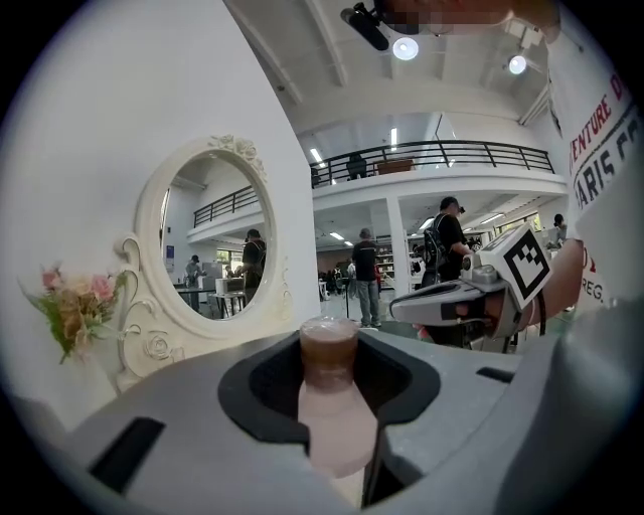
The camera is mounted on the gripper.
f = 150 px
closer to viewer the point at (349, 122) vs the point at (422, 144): The point at (422, 144).
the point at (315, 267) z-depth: 1.19 m.
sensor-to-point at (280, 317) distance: 0.66 m.
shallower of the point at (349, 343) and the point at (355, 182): The point at (349, 343).
